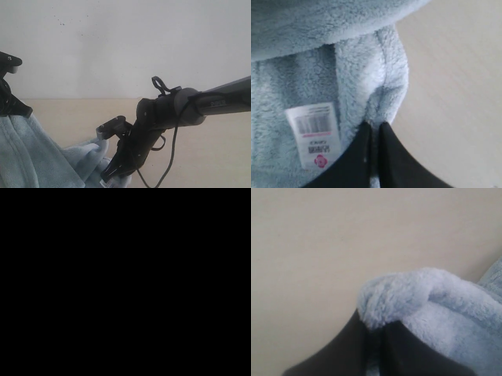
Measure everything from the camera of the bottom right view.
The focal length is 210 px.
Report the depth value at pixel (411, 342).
That's 7.7 centimeters.

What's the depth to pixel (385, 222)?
Maybe 33.2 centimeters.

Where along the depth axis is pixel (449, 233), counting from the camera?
I'd say 29.5 centimeters.

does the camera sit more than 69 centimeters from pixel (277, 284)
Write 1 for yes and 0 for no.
0

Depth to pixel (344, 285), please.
Maybe 33.6 centimeters.

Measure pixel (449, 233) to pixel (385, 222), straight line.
Somewhere around 9.9 centimeters.

